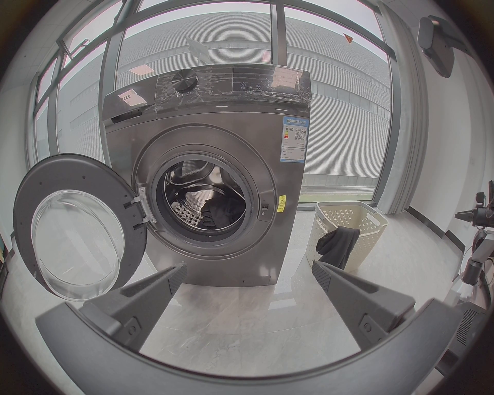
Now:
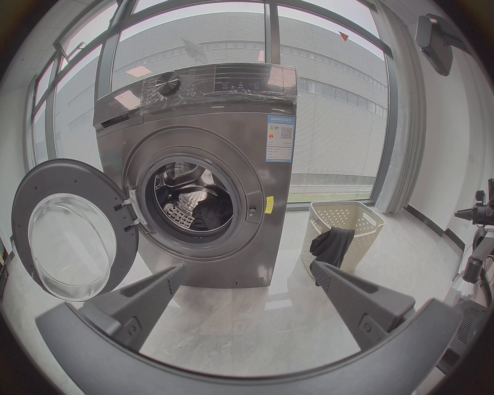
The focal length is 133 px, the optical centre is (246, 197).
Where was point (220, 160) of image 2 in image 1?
[235, 159]
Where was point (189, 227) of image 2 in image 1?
[197, 225]
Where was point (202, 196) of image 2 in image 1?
[208, 195]
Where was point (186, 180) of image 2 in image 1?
[193, 179]
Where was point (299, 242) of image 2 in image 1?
[304, 241]
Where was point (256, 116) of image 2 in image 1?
[272, 117]
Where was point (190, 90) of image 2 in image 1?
[207, 88]
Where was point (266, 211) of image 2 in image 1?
[278, 209]
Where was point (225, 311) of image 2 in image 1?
[232, 309]
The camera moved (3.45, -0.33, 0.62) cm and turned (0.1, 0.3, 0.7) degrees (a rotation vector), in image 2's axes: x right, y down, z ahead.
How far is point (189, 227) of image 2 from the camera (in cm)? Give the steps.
Same point in image 1: (197, 225)
Lens distortion: small
Corrected for the turn = (197, 225) rotated by (-0.1, -0.3, -0.7) degrees = (197, 226)
Parallax in x = 197 − 189 = 8 px, too small to triangulate
Depth by eye ≈ 53.0 cm
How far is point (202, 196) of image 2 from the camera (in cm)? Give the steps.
Same point in image 1: (208, 195)
Lens distortion: small
Corrected for the turn = (208, 195) rotated by (-0.1, -0.3, -0.7) degrees = (207, 196)
Parallax in x = 207 − 202 = 5 px, too small to triangulate
Depth by eye ≈ 66.1 cm
